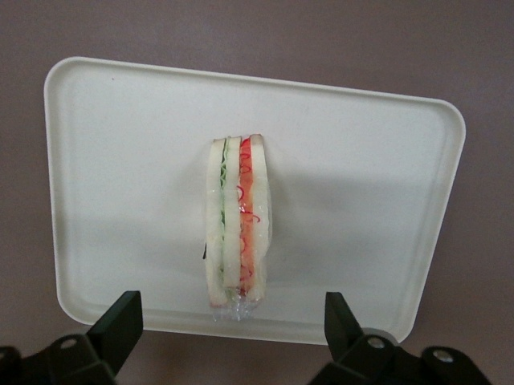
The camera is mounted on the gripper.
Query: The tray: how long?
Result: 38.0 centimetres
Query: Does a 40 centimetres opening suffice to grasp the tray across its width?
Result: yep
